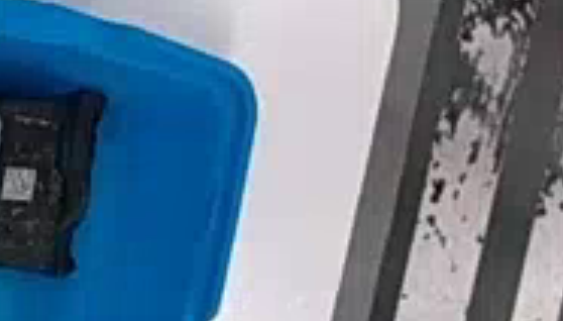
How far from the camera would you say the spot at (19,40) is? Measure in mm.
240 millimeters.

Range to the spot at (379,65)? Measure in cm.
48.2 centimeters.

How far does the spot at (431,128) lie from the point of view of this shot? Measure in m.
1.863 meters.

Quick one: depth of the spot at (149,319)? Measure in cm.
31.4 centimeters.

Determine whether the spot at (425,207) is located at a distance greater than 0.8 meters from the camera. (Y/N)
Y.

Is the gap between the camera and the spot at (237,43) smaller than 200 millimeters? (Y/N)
N.

